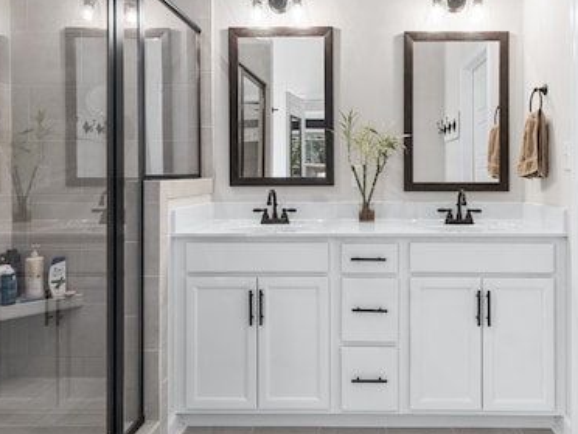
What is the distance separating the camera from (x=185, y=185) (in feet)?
9.92

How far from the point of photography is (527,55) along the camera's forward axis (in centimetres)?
321

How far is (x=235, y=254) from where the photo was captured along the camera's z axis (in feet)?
9.46

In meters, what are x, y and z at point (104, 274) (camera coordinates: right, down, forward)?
(-0.63, 0.20, 2.34)

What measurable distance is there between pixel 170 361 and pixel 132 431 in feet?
1.25

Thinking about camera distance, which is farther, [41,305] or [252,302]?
[252,302]

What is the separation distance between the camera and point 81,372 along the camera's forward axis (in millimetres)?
2175

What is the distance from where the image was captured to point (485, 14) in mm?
3307

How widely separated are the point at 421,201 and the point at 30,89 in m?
2.14

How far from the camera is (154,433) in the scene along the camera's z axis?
8.67 feet

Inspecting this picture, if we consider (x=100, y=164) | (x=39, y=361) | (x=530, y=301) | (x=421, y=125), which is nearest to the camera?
(x=39, y=361)

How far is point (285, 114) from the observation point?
11.3ft

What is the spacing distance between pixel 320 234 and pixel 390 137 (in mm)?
794

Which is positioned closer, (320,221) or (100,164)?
(100,164)

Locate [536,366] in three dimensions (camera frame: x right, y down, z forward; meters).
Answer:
(1.06, 0.64, 2.74)

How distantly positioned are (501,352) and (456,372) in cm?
21

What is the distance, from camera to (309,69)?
135 inches

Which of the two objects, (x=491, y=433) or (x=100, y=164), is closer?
(x=100, y=164)

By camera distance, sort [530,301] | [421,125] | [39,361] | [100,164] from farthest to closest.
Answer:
[421,125]
[530,301]
[100,164]
[39,361]

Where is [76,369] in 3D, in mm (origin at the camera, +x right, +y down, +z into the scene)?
(-658, 474, 2143)

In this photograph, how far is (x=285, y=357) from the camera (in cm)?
288

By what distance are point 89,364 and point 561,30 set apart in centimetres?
225

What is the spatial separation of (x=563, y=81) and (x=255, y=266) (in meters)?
1.54
